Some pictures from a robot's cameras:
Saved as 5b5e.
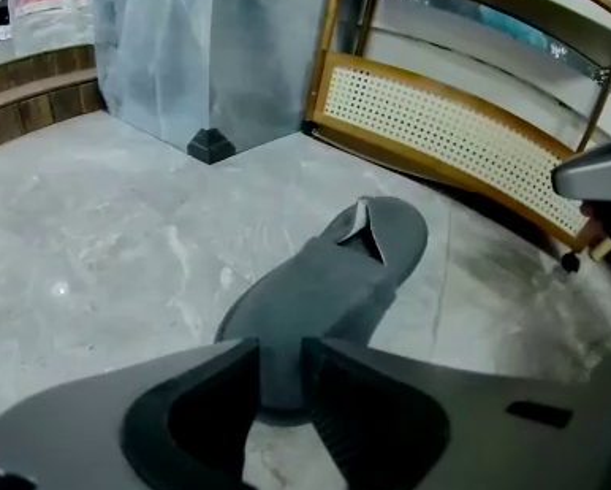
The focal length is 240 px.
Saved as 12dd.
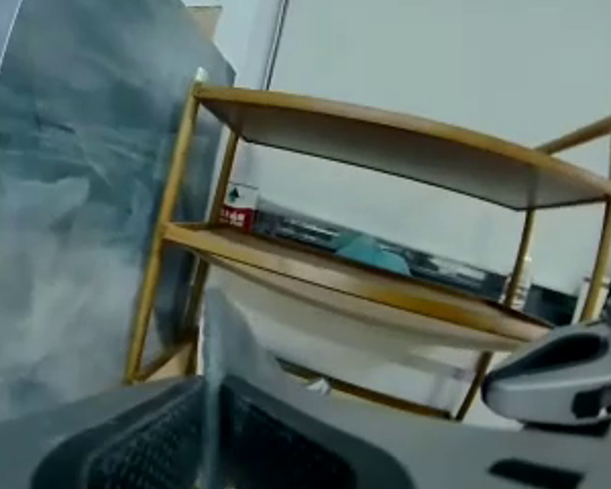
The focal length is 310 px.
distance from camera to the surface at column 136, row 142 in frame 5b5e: 14.7 in
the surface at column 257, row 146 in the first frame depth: 17.4 in
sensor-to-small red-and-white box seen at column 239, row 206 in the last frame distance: 28.3 in
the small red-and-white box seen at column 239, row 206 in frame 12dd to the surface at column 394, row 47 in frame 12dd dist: 24.9 in
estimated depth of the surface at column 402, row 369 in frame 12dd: 28.2 in
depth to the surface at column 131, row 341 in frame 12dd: 18.3 in
